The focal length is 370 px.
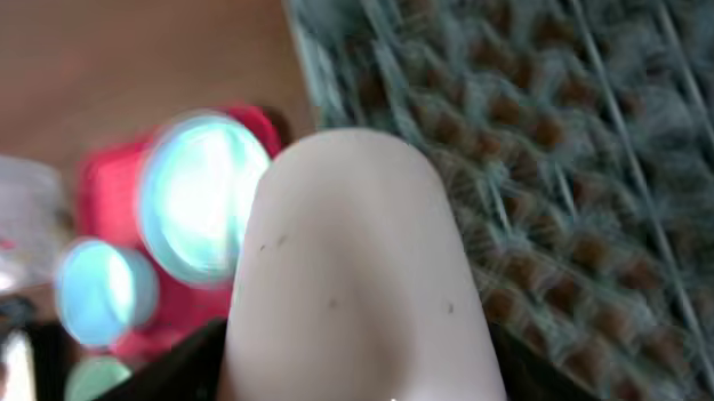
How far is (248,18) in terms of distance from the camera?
0.428 m

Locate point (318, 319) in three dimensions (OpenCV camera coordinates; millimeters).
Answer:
(-8, 23, 73)

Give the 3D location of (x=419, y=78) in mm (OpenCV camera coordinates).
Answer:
(59, -115, 350)

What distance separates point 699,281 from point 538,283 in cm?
10.8

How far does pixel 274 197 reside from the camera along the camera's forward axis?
0.325 ft

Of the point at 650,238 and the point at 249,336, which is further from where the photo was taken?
the point at 650,238

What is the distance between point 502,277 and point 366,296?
0.280 metres

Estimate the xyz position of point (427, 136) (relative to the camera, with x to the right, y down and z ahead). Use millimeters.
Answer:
(66, -60, 349)

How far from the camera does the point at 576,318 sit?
0.997ft

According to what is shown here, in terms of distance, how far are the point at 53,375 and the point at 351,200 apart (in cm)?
58.7

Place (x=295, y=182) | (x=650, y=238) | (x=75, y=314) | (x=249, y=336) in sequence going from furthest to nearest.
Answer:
(x=75, y=314)
(x=650, y=238)
(x=295, y=182)
(x=249, y=336)

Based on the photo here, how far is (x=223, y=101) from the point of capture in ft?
1.413

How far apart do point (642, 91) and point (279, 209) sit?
31.8cm

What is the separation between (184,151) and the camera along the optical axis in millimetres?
431

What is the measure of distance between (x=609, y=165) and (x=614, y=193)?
0.023 m

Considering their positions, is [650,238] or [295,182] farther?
[650,238]

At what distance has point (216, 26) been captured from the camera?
44.1 cm

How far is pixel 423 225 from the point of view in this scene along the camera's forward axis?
0.307 ft

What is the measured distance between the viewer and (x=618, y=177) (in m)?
0.291

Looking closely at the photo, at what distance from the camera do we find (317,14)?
0.330m

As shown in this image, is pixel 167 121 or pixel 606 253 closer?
pixel 606 253

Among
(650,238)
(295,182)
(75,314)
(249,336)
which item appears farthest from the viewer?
(75,314)

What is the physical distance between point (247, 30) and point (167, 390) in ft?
1.451
